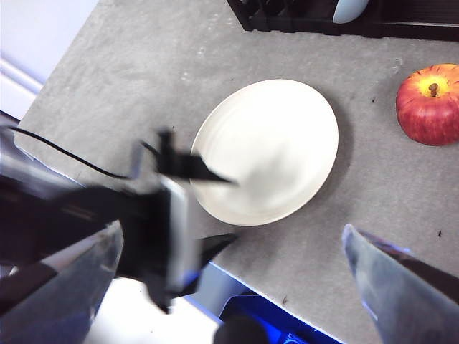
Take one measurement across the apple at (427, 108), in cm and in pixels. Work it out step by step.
Real size ≈ 7.3 cm
Edges: (427, 67), (427, 145)
Size in the image = 145 - 67 = 78 px
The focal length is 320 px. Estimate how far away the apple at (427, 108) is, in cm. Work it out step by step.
Depth = focal length · real size / size in the image = 320 · 7.3 / 78 = 29.9 cm
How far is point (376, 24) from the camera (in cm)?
39.4
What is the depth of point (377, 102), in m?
0.380
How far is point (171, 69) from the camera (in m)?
0.588
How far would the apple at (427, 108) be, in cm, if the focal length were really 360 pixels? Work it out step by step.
Depth = focal length · real size / size in the image = 360 · 7.3 / 78 = 33.7 cm
